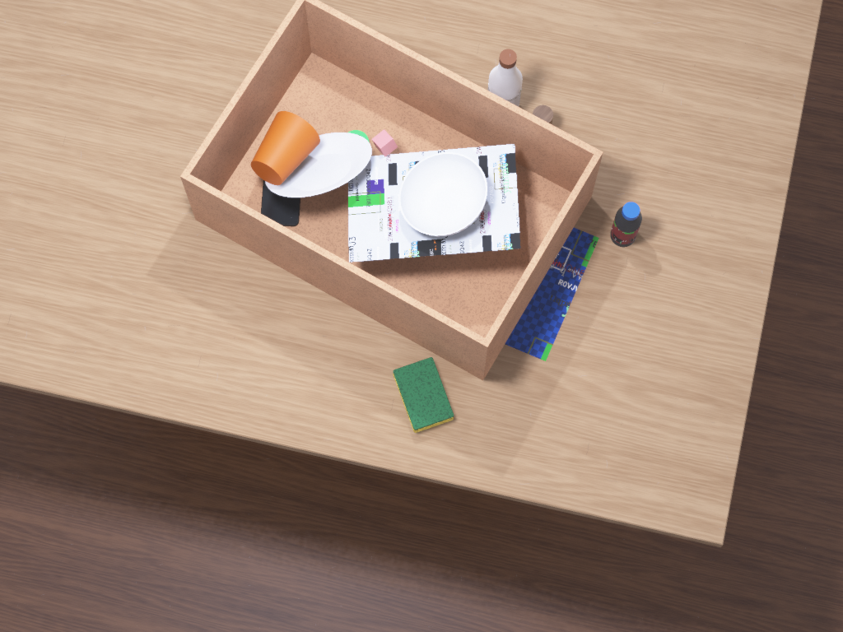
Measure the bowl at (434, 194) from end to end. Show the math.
Actual span ~ 15.0 cm
Edges: (399, 194), (486, 194)
Apparent span = 486 - 399 = 87 px
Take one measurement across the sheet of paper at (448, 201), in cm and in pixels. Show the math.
Actual span ~ 29.7 cm
Edges: (348, 209), (517, 196)
Apparent span = sqrt((517 - 348)**2 + (209 - 196)**2) = 169 px
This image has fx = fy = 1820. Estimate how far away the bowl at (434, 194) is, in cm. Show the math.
Depth = focal length * actual span / apparent span = 1820 * 15.0 / 87 = 313.8 cm
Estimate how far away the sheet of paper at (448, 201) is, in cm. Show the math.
Depth = focal length * actual span / apparent span = 1820 * 29.7 / 169 = 319.8 cm
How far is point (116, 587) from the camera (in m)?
3.840
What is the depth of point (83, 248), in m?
3.277
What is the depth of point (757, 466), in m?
3.915
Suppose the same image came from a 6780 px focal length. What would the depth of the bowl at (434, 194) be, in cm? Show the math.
Depth = focal length * actual span / apparent span = 6780 * 15.0 / 87 = 1169.0 cm
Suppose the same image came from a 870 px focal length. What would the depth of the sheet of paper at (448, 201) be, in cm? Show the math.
Depth = focal length * actual span / apparent span = 870 * 29.7 / 169 = 152.9 cm
